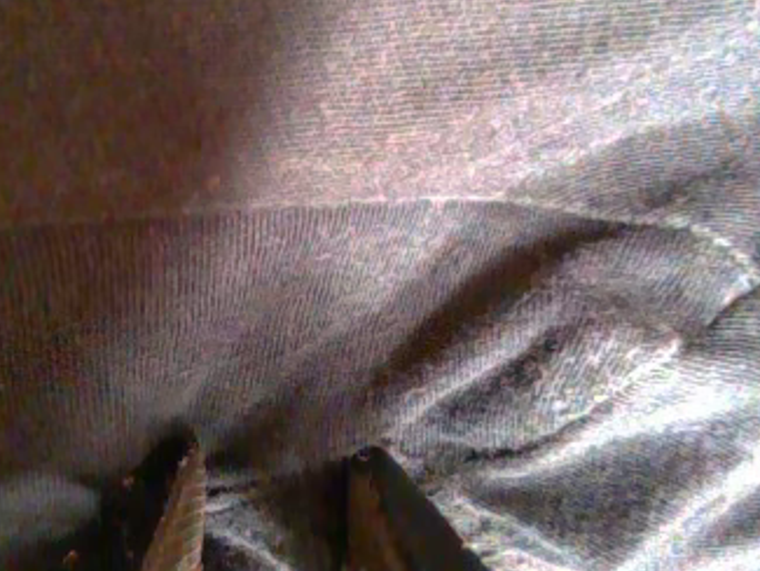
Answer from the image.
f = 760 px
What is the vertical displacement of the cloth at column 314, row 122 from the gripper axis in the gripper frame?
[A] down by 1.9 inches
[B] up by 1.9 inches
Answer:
[B]
